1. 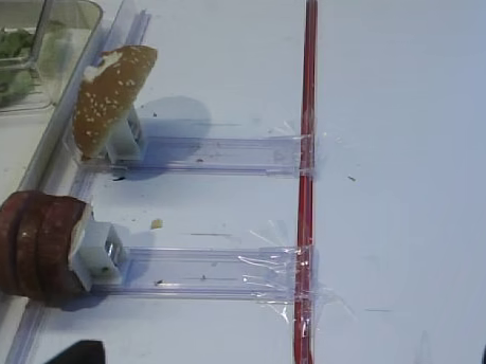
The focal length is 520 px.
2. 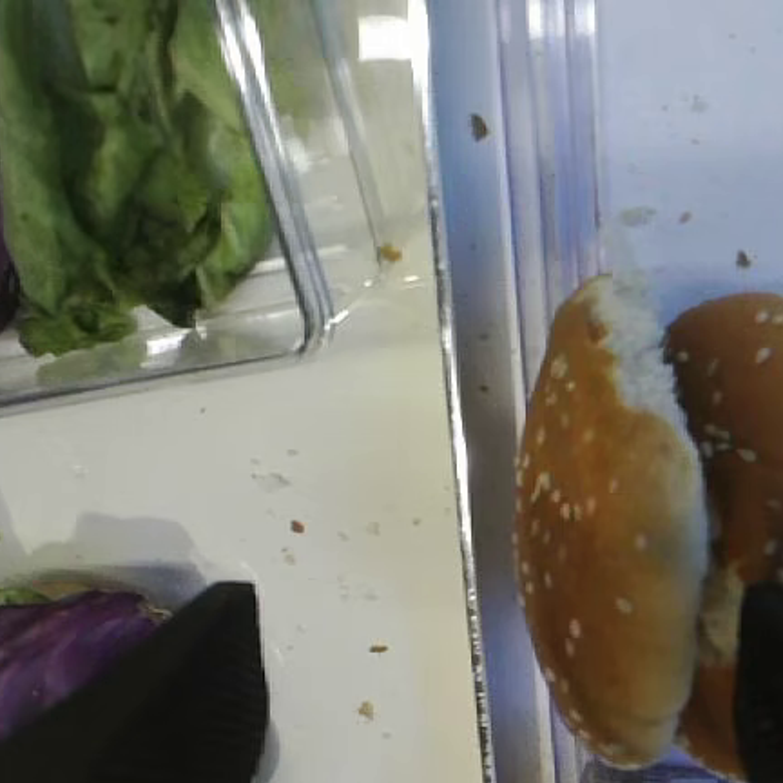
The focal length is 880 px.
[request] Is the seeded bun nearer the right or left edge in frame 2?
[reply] right
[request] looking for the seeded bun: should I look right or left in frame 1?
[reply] left
